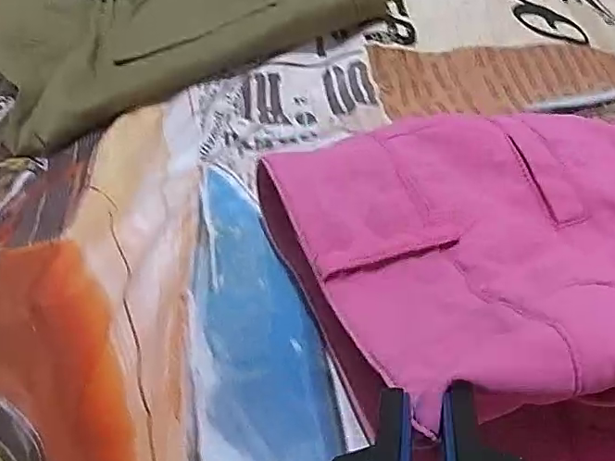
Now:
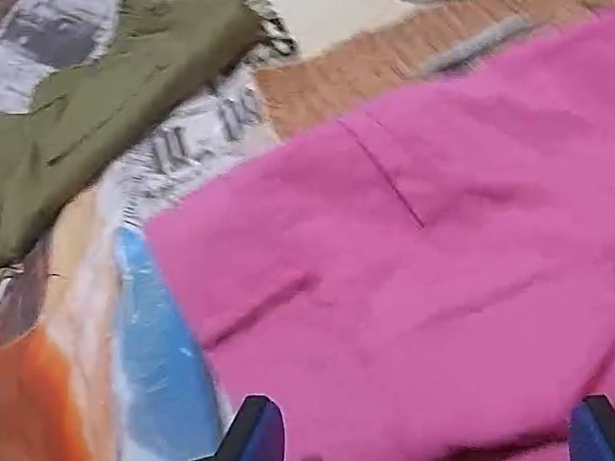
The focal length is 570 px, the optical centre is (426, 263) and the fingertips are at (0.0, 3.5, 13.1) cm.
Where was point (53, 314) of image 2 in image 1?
[92, 237]
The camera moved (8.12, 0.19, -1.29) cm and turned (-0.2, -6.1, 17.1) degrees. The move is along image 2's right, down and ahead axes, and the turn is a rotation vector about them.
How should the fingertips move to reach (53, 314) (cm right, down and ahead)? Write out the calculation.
Same point in image 1: (92, 237)
Lens distortion: too large to triangulate
Estimated depth ≈ 27.6 cm
Right of the camera ≈ -21.4 cm
Down from the camera ≈ 2.9 cm
Offset = (right, down, depth) - fingertips = (-21.4, 2.9, 27.6) - (0.0, 3.5, 13.1) = (-21.4, -0.6, 14.5) cm
Is that point where the fingertips would close? no
